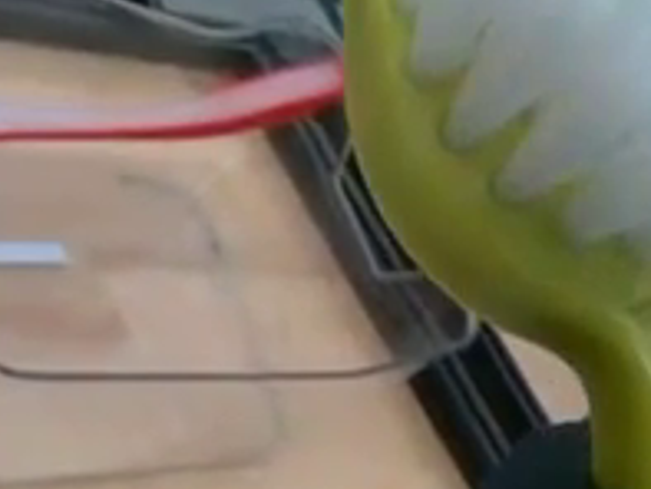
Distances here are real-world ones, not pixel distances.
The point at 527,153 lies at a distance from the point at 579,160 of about 4 millimeters.
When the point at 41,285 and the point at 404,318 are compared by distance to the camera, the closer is the point at 41,285.
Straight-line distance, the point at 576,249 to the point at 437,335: 504 millimeters.
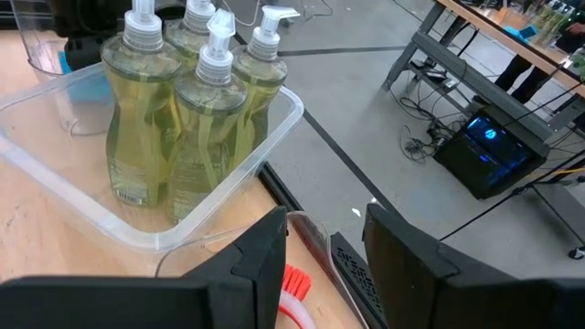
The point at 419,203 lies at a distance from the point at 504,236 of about 661 millimeters.
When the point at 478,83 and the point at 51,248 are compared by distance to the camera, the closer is the point at 51,248.
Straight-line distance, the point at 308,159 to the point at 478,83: 1385 millimeters.
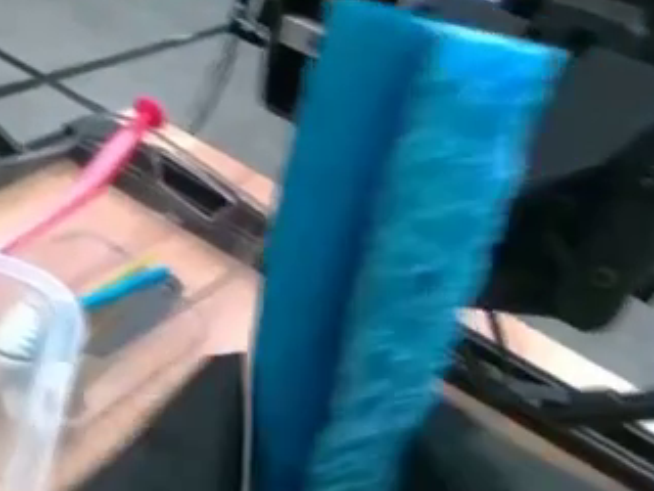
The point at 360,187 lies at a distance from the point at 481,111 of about 15 millimeters.
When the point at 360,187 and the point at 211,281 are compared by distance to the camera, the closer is the point at 360,187.
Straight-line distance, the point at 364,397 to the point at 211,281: 503 millimeters.
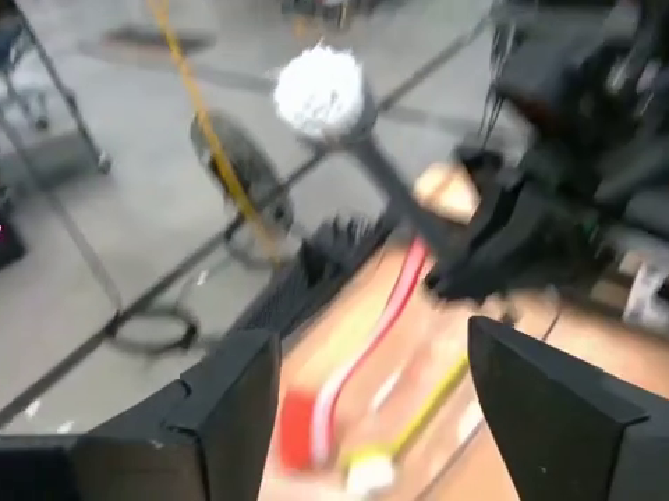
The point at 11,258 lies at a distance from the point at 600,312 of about 2404 millimeters.
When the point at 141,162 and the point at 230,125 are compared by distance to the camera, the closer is the point at 230,125.
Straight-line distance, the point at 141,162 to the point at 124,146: 285 millimeters.
